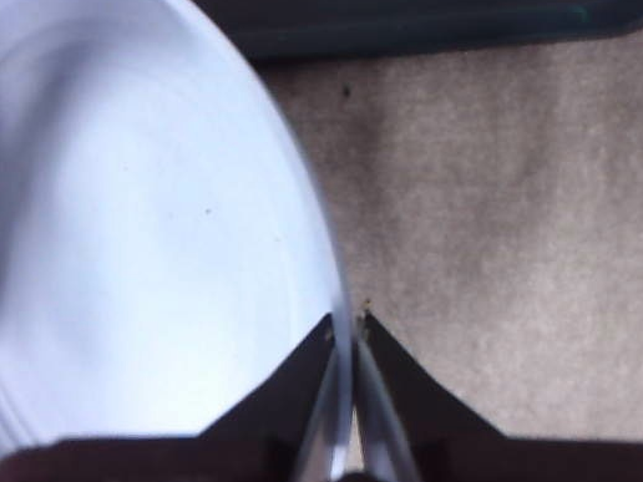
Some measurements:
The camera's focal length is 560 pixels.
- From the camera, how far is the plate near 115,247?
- 18.1 cm.
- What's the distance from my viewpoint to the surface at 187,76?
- 14.8 cm.
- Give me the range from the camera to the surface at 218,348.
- 16.8 cm.
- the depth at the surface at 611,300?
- 18.0 cm.
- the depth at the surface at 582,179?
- 18.1 cm.
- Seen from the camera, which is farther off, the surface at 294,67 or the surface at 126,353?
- The surface at 294,67.
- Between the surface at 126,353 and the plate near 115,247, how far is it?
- 3.5 cm.
